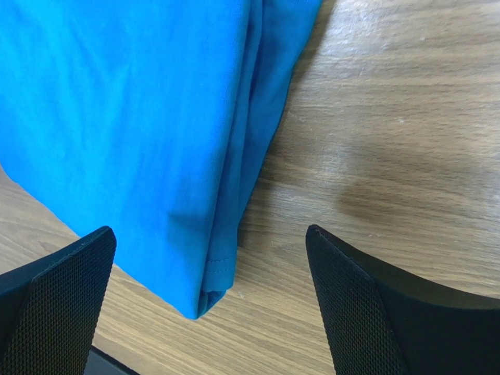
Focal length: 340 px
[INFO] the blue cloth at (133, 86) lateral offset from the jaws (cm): 3.9 to the left
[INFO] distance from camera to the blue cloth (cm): 16.9
